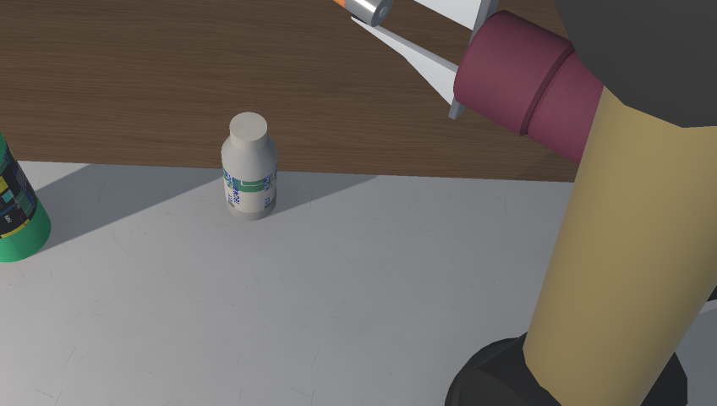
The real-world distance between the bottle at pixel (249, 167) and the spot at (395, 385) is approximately 0.216 meters.
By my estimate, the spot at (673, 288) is 0.278 meters from the camera.
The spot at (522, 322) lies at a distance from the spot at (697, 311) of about 0.261 meters.
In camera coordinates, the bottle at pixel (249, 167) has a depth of 0.512 meters.
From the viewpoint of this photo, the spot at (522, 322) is 0.558 meters away.
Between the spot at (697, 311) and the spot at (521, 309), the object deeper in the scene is the spot at (521, 309).
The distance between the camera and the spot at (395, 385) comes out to 0.513 meters.
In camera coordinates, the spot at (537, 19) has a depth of 2.219 meters.
